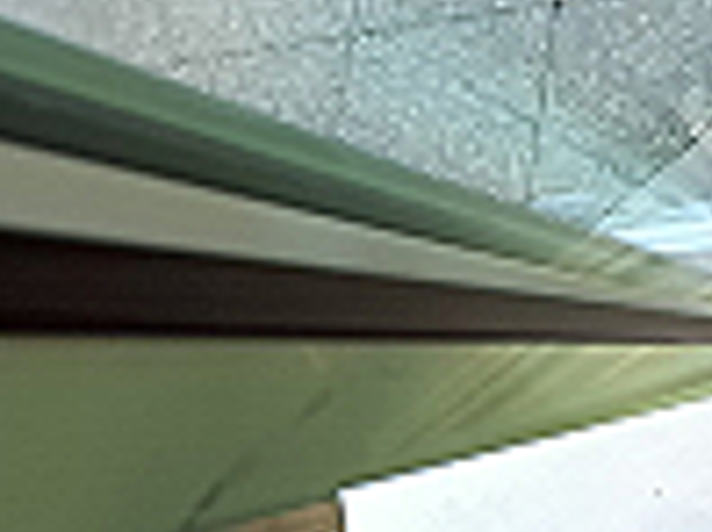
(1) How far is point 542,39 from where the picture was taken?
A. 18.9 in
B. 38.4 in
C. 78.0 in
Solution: B
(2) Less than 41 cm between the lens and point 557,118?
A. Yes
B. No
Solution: B
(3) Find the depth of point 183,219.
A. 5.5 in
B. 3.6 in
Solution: A
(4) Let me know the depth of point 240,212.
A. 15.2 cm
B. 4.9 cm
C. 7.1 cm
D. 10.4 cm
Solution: A
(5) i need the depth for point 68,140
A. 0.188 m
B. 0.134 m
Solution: B
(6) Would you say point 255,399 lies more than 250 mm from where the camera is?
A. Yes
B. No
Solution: B
